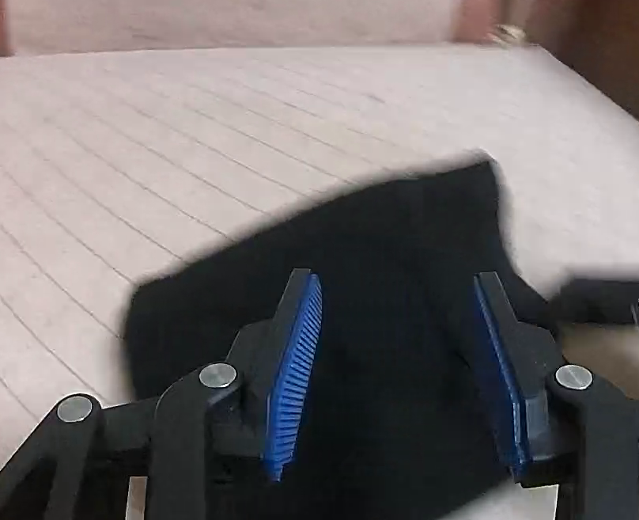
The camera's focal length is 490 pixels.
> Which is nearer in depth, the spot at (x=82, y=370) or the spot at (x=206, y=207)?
The spot at (x=82, y=370).
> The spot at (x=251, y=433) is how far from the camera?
Roughly 74 millimetres.
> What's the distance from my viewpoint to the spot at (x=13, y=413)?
Roughly 212 millimetres.
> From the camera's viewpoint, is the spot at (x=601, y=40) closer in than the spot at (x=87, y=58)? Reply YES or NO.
NO.
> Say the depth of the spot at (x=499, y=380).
Roughly 83 millimetres.
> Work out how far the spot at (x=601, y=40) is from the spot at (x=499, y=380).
Roughly 796 millimetres.
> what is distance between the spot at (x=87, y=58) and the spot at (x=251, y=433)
Roughly 546 millimetres.
